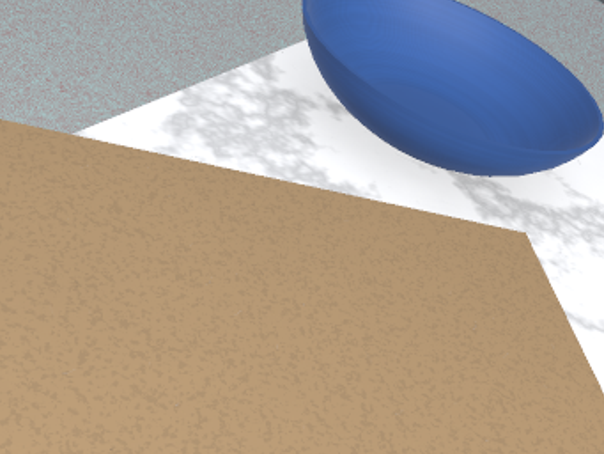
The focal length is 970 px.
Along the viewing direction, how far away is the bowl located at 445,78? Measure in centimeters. 61.4
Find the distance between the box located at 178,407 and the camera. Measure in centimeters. 21.9
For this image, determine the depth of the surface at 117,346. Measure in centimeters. 22.8
